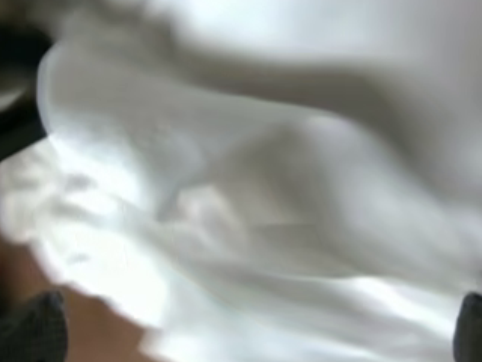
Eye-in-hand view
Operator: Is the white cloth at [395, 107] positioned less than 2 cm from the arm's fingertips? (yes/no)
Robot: No
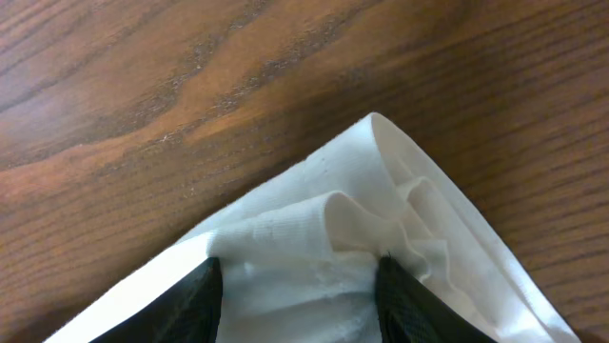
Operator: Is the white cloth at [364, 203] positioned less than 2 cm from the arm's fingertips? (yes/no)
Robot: No
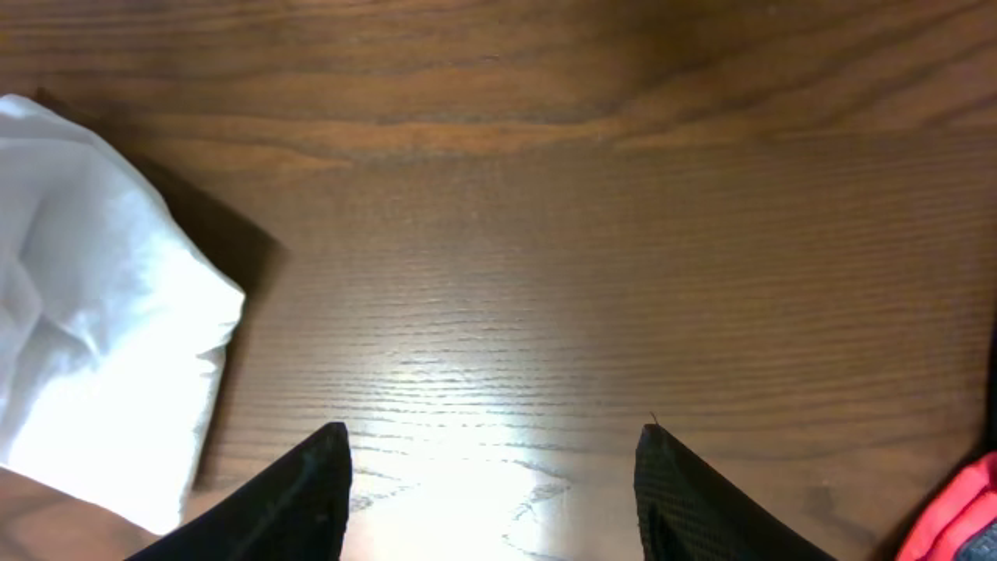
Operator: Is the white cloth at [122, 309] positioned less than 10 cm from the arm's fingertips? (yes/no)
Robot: No
